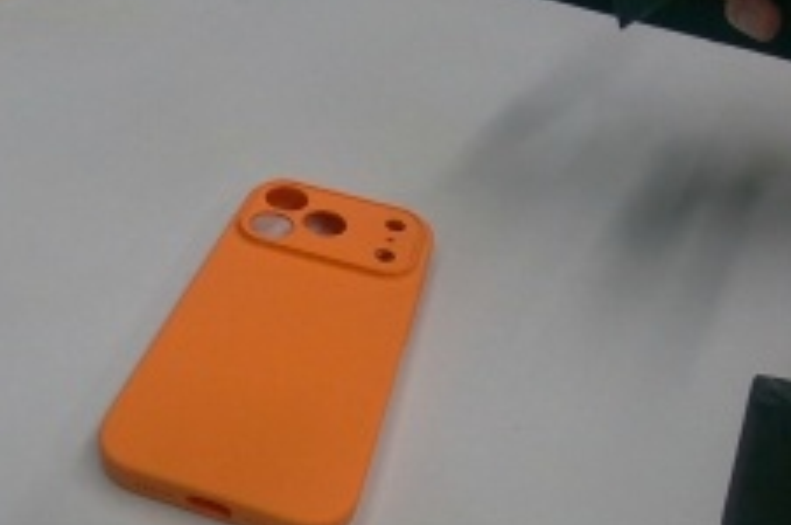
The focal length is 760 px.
1. Estimate the orange phone case located at (271, 358)'s real width, not how big it looks in the image. Use a full sentence.
The width of the orange phone case located at (271, 358) is 0.074 metres.
2. What depth would a depth sensor at the camera report for the orange phone case located at (271, 358)? Use a full sentence.
Seen from the camera, the orange phone case located at (271, 358) lies at a depth of 0.237 metres.
